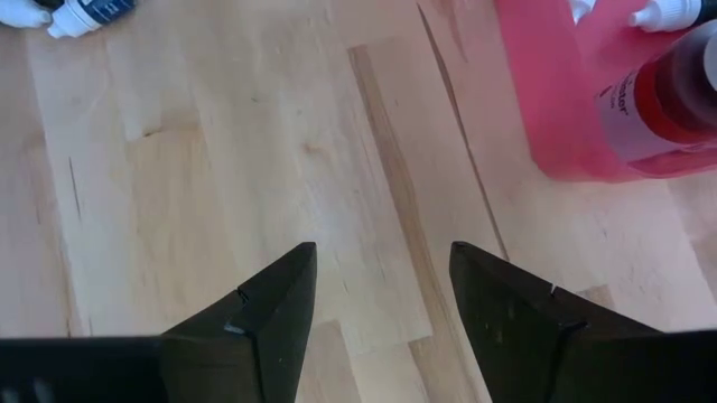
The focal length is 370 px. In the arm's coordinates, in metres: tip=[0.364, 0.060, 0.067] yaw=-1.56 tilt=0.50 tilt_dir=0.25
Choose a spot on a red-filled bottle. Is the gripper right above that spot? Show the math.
Red-filled bottle: pixel (658, 106)
Spot straight below the gripper: (398, 258)
Offset right in the picture ≈ 0.086 m
Offset up in the picture ≈ 0.049 m
Picture right, in the arm's axes = (cos(yaw), sin(yaw)) = (cos(-1.56), sin(-1.56)) = (0.011, -1.000)
Picture up, in the arm's axes = (-sin(yaw), cos(yaw)) = (1.000, 0.011)
Move = offset right × picture right + offset up × picture up = 0.086 × (0.011, -1.000) + 0.049 × (1.000, 0.011) = (0.050, -0.085) m
New position = tip + move = (0.364, 0.060) + (0.050, -0.085) = (0.414, -0.025) m
Distance to move = √(0.050² + (-0.085)²) = 0.099 m
Lined up (within 0.02 m)? 0.099 ≥ 0.02, so no
